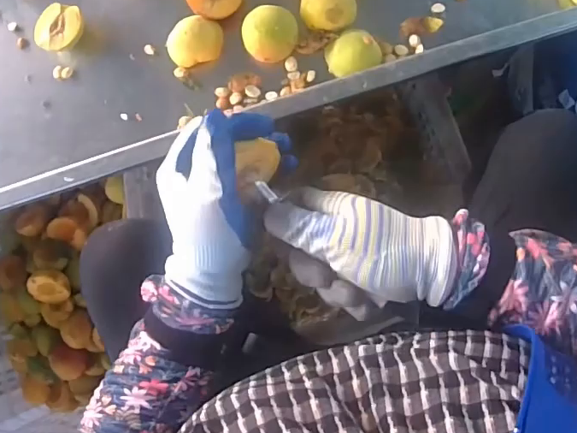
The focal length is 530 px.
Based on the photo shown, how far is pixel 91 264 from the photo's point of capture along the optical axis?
476 millimetres

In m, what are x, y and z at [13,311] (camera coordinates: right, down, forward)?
(-0.454, 0.172, 0.788)

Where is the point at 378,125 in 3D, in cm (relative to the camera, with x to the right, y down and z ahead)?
(13.9, -13.6, 78.8)

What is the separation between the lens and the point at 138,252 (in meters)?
0.50

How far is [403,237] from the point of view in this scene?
1.091ft

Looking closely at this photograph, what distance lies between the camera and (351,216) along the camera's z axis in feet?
1.10

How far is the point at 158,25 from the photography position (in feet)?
1.84

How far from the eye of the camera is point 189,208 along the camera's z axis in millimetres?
360

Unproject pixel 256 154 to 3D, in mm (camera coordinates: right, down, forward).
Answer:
(-23, -44, 375)

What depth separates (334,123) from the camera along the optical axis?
0.80 m

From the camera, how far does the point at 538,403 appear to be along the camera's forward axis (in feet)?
0.80

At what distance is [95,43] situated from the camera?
0.57 m
